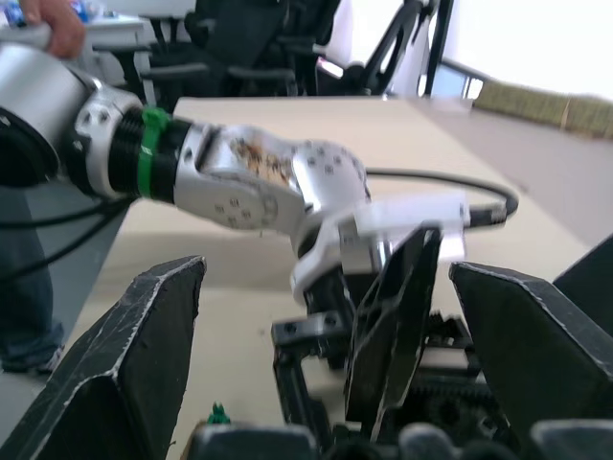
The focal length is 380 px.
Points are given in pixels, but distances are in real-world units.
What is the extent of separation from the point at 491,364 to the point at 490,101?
0.629 m

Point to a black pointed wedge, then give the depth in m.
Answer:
(392, 315), 0.090 m

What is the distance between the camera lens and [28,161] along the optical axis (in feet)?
0.651

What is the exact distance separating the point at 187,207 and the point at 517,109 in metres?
0.564

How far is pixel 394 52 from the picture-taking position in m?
1.307

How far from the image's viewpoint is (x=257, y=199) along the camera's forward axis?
215mm

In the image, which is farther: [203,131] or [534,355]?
[203,131]

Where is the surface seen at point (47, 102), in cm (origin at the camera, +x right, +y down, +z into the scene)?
(-14.2, -6.7, 19.9)

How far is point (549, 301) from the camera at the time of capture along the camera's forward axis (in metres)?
0.070

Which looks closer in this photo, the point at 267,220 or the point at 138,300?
the point at 138,300

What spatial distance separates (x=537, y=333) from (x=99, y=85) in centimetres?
25.1

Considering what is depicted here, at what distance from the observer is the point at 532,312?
0.231ft

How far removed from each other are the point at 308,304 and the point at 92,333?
0.395 feet

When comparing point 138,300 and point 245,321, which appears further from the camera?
point 245,321

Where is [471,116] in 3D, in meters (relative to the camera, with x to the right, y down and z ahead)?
(0.255, -0.177, 0.601)

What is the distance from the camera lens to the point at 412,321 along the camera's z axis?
9.0 cm

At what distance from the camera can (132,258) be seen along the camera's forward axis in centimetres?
28.3

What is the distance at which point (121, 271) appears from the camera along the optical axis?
26.9cm
